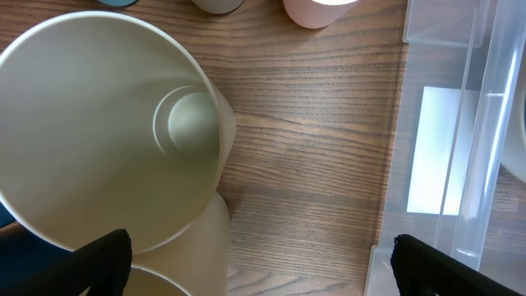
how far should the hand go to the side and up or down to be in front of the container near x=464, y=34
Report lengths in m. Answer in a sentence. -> Move 0.188 m to the right and 0.060 m up.
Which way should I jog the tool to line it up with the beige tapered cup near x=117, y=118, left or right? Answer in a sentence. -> For the beige tapered cup near x=117, y=118, it's left.
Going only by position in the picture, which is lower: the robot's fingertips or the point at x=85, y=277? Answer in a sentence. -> The point at x=85, y=277 is lower in the picture.
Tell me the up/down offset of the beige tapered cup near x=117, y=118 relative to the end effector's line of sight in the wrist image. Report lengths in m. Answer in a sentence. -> You need 0.010 m up.
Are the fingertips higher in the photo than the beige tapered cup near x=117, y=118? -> No.
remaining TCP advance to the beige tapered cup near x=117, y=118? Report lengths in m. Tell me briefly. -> The beige tapered cup near x=117, y=118: 0.102 m.
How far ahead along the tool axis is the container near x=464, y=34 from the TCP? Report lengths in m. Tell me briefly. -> Looks like 0.198 m.
